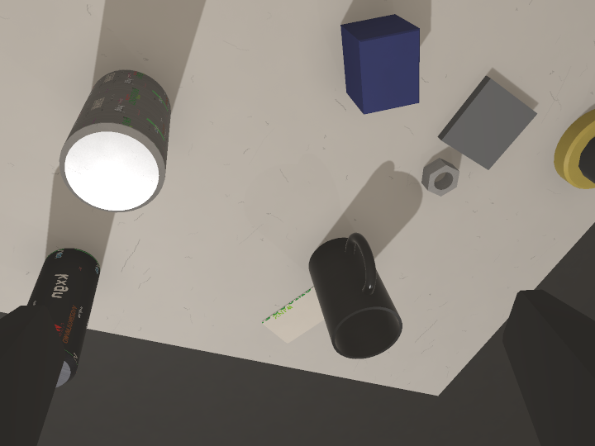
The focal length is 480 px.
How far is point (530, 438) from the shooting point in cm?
243.1

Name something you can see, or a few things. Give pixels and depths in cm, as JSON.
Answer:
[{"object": "card", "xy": [296, 316], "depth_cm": 59.1}, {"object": "can", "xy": [119, 144], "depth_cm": 30.7}, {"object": "tile", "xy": [487, 123], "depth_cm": 47.9}, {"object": "block", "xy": [382, 63], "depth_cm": 37.7}, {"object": "nut", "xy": [443, 183], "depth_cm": 51.2}, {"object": "mug", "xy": [353, 296], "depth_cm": 46.0}]

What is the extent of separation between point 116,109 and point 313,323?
372 millimetres

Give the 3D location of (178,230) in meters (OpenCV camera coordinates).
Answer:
(-0.121, 0.008, 0.494)

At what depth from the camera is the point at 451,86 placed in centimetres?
46.0

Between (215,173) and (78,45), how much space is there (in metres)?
0.156

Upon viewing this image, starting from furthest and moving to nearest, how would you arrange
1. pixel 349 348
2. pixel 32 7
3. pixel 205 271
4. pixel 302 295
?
pixel 302 295, pixel 205 271, pixel 349 348, pixel 32 7

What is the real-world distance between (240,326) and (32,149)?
11.70 inches

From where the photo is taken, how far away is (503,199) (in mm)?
549

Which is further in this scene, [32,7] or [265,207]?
[265,207]

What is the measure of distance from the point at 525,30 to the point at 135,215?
1.327 feet

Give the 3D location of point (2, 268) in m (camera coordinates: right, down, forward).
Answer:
(-0.293, 0.045, 0.481)

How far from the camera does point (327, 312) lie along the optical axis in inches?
18.71

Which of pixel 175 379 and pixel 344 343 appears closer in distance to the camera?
pixel 344 343

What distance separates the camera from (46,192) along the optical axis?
17.53 inches

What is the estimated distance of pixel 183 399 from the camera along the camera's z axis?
5.878ft

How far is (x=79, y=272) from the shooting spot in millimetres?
457

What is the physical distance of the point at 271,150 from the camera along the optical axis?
0.463 metres
